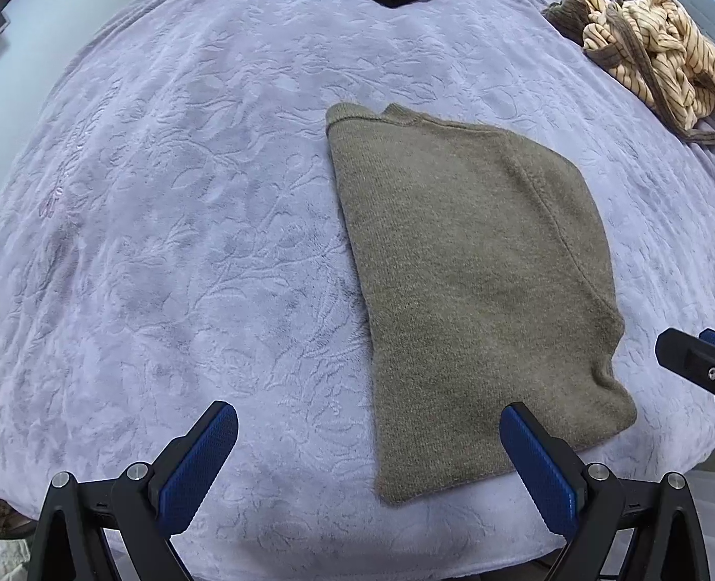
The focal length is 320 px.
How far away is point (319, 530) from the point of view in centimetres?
16.8

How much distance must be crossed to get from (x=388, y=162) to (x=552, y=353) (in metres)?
0.200

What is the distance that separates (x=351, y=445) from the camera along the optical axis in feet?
0.620

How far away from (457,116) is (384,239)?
0.535 ft

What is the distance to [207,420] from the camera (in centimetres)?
9.1

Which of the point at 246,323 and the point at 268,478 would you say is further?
the point at 246,323

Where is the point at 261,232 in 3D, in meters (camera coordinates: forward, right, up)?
(0.235, -0.074, 0.046)

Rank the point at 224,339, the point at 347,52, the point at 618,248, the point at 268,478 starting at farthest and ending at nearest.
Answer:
the point at 347,52
the point at 618,248
the point at 224,339
the point at 268,478

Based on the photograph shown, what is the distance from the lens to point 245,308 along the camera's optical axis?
217 mm

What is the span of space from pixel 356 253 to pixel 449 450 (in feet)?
0.489

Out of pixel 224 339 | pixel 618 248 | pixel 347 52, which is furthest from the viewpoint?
pixel 347 52

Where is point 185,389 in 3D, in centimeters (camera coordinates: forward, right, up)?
(19.6, -12.5, -6.9)

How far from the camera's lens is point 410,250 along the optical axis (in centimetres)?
22.5

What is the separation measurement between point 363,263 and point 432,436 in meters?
0.126

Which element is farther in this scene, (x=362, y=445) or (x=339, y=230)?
(x=339, y=230)

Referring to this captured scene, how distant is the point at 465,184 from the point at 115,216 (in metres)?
0.323

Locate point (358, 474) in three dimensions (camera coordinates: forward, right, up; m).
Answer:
(0.182, 0.000, -0.119)

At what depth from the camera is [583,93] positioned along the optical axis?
31.8 centimetres

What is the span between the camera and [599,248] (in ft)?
0.770

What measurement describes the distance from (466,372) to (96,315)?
12.08 inches

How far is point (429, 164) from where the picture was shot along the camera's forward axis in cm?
24.9

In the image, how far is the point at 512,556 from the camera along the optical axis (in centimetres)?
15.9

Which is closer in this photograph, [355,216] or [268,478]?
[268,478]
